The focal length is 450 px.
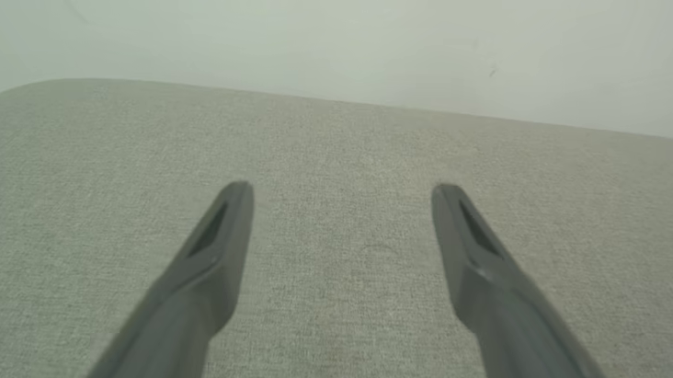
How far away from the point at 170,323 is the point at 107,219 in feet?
0.741

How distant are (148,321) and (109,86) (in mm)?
440

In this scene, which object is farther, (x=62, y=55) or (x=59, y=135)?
(x=62, y=55)

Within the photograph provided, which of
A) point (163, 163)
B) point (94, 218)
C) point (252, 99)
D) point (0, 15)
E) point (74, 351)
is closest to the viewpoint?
point (74, 351)

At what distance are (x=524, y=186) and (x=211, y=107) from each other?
279 mm

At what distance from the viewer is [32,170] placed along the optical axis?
30.2 centimetres

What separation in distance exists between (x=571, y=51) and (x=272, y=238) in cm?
58.2

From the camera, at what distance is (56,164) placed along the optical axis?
309mm

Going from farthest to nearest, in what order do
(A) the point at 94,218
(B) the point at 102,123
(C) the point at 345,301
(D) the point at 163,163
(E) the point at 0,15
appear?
(E) the point at 0,15 → (B) the point at 102,123 → (D) the point at 163,163 → (A) the point at 94,218 → (C) the point at 345,301

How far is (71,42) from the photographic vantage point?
60.2 cm

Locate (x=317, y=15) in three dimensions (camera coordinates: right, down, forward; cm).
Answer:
(-2.5, -23.7, 60.2)

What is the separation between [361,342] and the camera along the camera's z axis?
218mm

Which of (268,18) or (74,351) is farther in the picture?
(268,18)

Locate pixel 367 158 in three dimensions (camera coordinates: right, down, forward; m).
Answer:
(0.025, -0.025, 0.355)

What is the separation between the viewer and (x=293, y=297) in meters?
0.234

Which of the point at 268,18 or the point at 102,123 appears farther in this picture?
the point at 268,18

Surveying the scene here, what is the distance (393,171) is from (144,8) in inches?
17.64

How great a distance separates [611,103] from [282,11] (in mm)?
519

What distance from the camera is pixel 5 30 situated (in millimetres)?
588

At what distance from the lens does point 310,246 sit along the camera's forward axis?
262 mm

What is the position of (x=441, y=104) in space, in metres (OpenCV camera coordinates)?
(0.161, -0.130, 0.681)

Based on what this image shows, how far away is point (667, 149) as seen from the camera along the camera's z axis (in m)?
0.459

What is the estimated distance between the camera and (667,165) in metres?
0.424
